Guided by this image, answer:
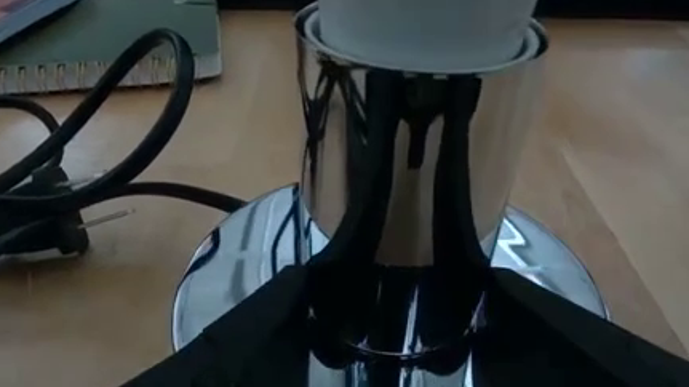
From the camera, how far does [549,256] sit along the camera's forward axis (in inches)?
4.82

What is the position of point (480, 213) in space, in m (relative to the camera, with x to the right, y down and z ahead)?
(0.023, 0.003, 0.086)

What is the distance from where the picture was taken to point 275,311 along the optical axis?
0.271ft

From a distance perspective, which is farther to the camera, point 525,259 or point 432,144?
point 525,259

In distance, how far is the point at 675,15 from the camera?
0.418 metres

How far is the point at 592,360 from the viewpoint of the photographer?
67 mm

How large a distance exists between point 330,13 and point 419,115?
0.78 inches

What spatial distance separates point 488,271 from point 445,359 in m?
0.019

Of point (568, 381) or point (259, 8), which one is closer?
point (568, 381)

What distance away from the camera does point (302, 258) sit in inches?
4.32

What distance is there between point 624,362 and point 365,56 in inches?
2.11

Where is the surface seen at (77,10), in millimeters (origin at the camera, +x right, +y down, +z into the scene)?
(-190, -131, 368)

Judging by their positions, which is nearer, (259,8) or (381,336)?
(381,336)

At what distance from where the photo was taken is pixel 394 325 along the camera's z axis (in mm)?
94

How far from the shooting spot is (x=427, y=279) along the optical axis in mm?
89

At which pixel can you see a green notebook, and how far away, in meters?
(72, 59), 0.299 meters

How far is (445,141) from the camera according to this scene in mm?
77

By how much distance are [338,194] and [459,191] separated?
2.0 cm
